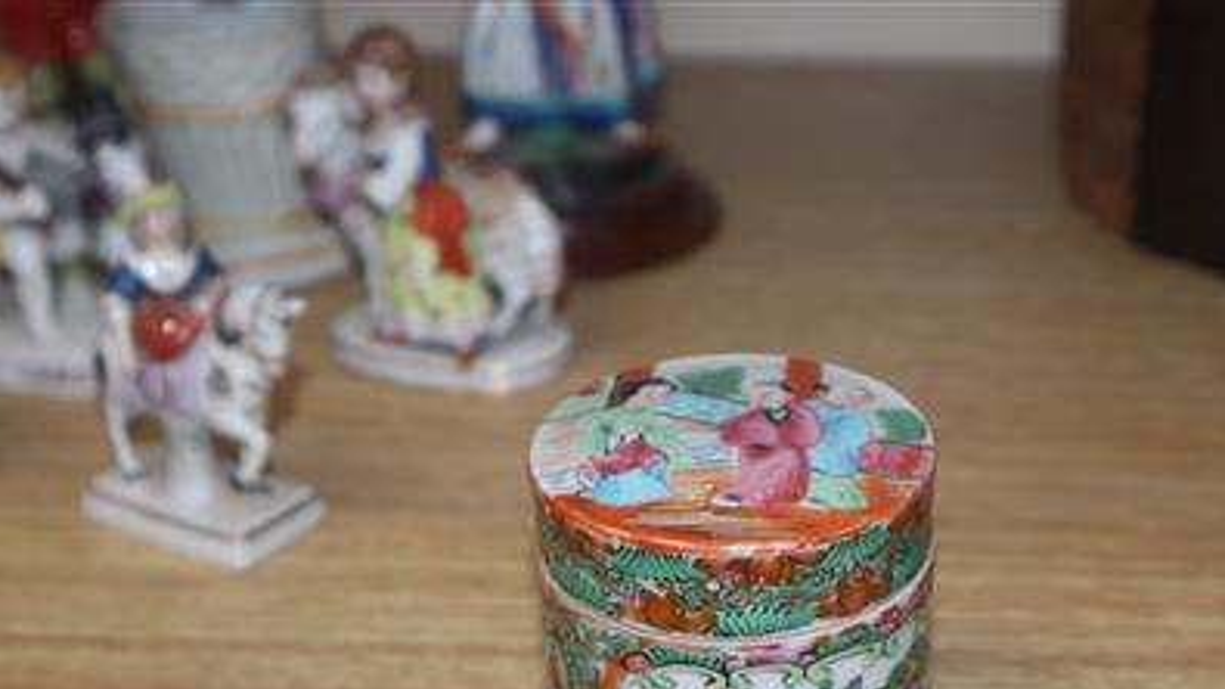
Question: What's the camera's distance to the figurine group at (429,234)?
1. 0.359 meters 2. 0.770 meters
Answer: 2

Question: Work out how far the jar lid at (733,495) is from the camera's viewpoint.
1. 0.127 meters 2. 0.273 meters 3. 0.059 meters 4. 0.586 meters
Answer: 4

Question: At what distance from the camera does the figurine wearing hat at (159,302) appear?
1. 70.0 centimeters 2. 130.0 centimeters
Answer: 1

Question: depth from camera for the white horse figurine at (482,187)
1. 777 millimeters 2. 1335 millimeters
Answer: 1

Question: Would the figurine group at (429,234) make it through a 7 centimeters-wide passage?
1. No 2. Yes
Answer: 2

